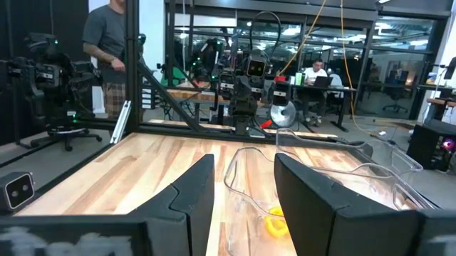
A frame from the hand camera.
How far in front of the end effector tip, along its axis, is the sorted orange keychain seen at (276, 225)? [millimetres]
193 millimetres
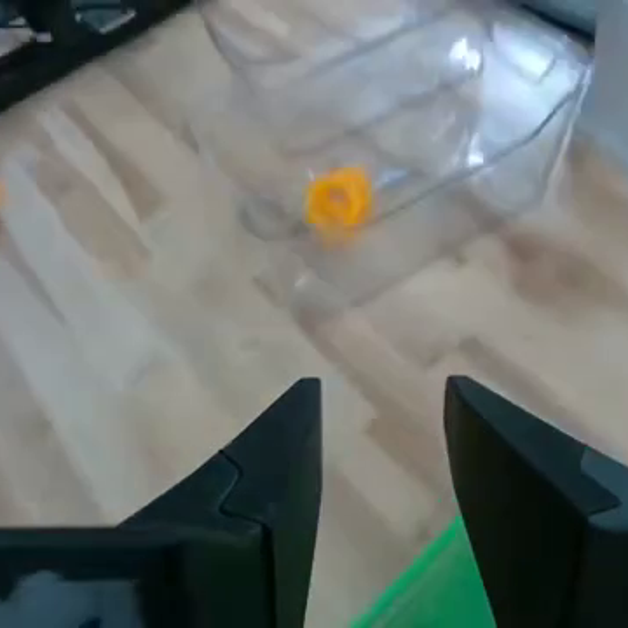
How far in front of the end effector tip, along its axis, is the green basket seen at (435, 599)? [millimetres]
126 millimetres
